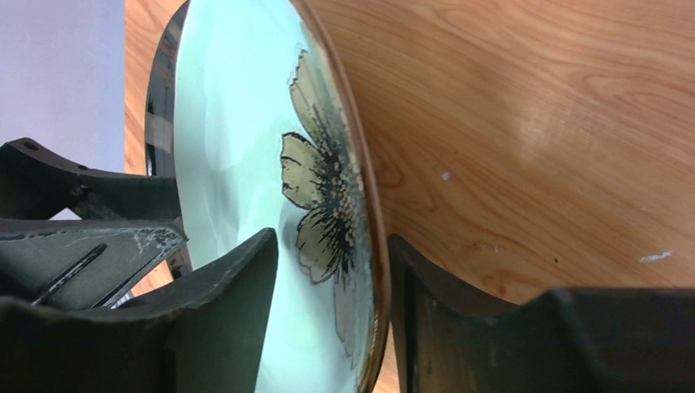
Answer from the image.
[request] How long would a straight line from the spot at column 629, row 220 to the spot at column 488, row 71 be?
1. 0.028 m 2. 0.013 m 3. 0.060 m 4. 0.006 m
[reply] 3
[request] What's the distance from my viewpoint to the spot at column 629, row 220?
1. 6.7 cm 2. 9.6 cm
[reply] 2
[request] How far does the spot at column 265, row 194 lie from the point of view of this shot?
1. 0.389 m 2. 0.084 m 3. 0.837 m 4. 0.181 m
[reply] 4
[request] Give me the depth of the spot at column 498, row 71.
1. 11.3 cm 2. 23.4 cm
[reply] 1
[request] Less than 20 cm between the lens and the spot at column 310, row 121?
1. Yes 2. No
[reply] 1
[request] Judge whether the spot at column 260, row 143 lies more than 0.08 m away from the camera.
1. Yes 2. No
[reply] 1
